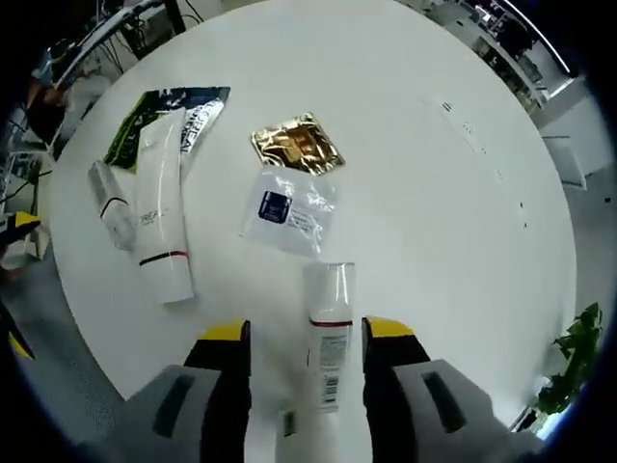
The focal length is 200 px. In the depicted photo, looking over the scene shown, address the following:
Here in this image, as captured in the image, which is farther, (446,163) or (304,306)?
(446,163)

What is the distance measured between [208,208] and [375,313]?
0.164 meters

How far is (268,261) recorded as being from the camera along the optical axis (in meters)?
0.153

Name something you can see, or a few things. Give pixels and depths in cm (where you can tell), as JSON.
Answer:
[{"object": "small bottle", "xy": [328, 333], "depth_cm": 11.9}, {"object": "white tube", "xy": [161, 214], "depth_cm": 12.6}, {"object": "gold sachet", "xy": [297, 145], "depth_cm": 16.6}, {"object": "clear sachet", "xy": [289, 210]}]

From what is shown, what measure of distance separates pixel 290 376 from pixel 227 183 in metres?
0.172

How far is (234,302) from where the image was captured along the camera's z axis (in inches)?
5.77

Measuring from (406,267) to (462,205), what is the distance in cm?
10.4

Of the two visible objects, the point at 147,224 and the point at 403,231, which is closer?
the point at 147,224

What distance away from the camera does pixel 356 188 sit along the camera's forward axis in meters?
0.166

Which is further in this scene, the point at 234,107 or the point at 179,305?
the point at 234,107

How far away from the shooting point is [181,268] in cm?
12.6

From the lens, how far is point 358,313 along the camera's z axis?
0.496 feet

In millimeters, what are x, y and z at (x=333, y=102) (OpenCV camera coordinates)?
(29, -134, 180)

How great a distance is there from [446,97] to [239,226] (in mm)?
334

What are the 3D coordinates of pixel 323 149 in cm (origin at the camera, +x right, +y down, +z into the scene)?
(1.6, -7.2, 16.8)

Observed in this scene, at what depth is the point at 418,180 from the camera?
0.566ft

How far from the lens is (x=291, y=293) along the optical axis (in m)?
0.151

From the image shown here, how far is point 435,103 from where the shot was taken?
195 mm
